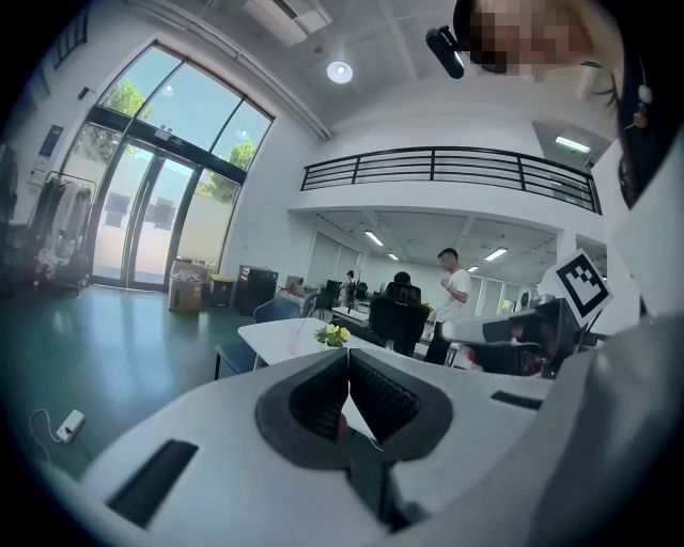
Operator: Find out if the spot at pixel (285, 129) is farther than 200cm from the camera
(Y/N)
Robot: Y.
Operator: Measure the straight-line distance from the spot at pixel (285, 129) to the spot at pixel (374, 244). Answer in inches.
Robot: 160.6in.
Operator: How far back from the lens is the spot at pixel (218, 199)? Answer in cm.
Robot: 251.8cm.
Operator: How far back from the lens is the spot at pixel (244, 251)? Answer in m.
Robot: 2.991m.
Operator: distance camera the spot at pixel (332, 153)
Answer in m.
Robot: 3.436m.
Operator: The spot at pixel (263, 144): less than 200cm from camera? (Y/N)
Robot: N.
